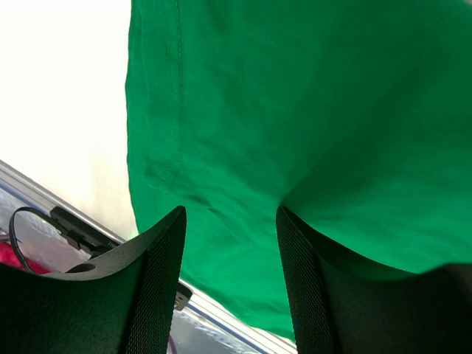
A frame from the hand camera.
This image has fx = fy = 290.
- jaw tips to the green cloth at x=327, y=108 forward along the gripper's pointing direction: 0.011 meters.
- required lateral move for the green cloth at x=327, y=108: Right.
